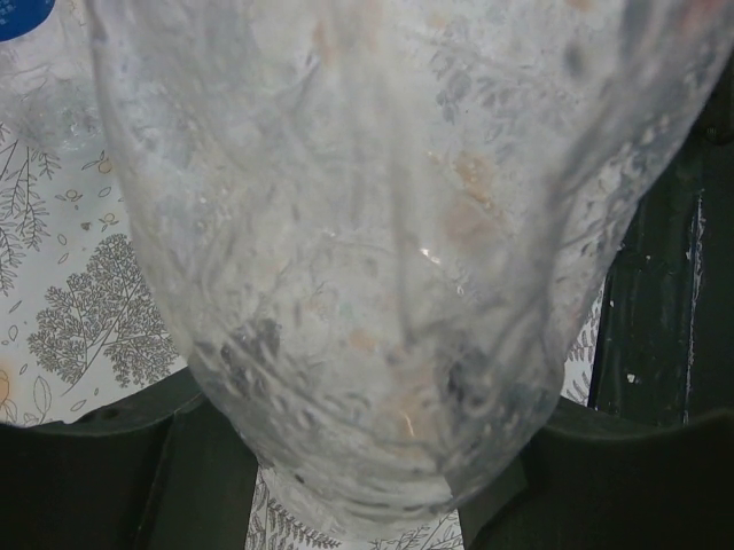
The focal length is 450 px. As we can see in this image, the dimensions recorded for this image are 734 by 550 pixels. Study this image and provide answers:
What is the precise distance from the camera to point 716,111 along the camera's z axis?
0.366m

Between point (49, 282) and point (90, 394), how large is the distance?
72 millimetres

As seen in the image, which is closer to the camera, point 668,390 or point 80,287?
point 80,287

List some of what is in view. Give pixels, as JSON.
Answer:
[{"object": "clear bottle", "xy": [379, 229]}]

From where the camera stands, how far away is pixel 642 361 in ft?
1.022

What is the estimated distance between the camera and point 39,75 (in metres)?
0.225

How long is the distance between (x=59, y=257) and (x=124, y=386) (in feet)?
0.293

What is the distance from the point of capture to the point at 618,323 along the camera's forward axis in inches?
12.46

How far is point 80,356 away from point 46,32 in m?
0.168

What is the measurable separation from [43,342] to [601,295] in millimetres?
358

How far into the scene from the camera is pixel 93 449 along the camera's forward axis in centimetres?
5.2

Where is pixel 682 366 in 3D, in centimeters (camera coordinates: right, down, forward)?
(22.9, 6.1, 31.4)

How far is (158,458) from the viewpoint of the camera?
0.068m

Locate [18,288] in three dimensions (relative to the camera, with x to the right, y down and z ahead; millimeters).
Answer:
(-199, 5, 260)

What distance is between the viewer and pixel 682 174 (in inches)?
14.16

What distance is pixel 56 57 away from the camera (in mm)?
224

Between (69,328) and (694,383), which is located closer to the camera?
(69,328)
